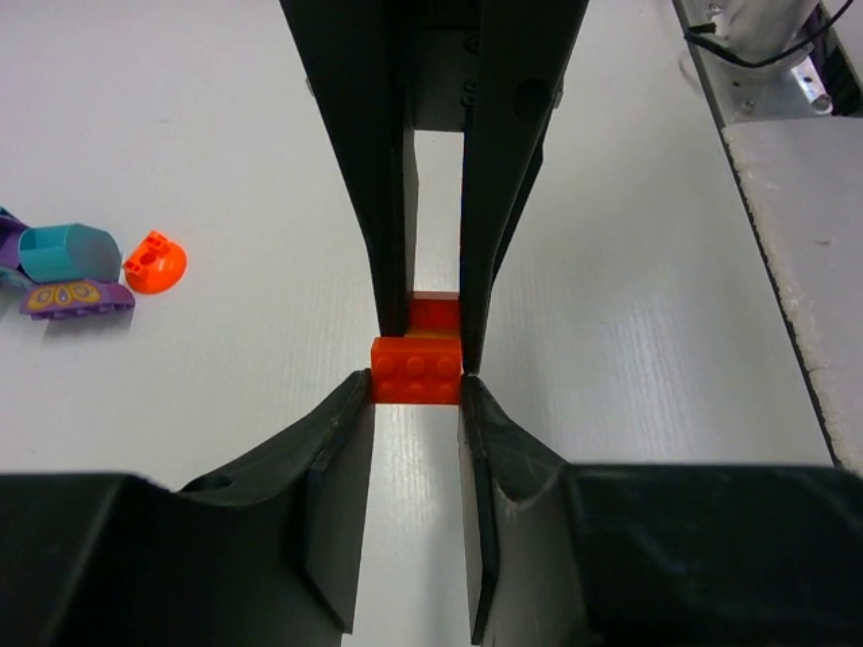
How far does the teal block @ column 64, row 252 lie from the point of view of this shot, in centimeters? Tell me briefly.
In this image, the depth of the teal block @ column 64, row 252 is roughly 33.9cm.
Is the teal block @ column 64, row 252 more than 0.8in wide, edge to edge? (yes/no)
Yes.
